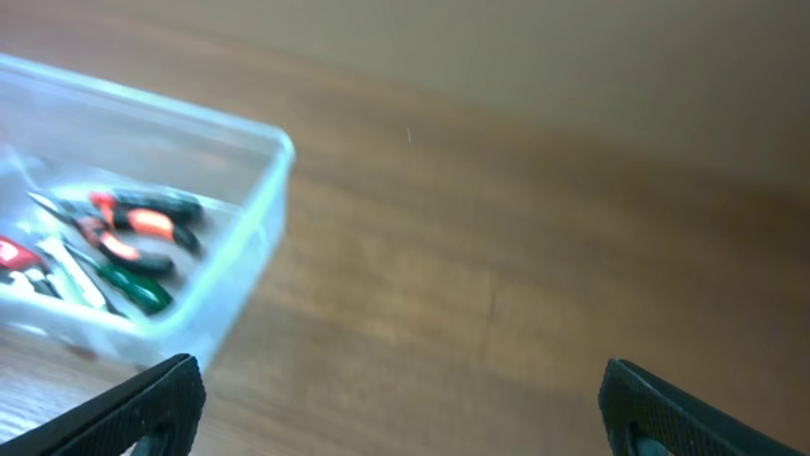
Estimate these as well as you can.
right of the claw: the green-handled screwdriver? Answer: no
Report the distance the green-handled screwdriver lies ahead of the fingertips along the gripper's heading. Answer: around 7.5 in
